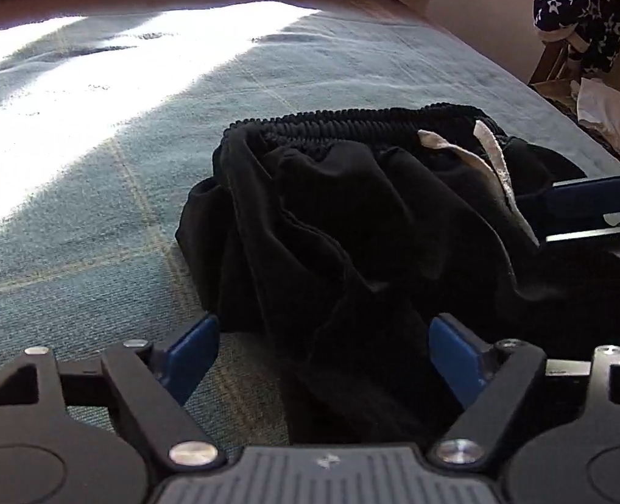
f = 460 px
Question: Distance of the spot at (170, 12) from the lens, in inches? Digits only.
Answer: 18.1

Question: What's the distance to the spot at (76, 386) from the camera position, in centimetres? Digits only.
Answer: 8.0

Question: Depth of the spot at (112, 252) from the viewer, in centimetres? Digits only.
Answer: 22.0

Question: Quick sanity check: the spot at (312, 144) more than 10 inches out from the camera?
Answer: no

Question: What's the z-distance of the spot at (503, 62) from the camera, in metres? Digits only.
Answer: 1.586

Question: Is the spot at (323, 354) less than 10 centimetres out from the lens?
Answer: no

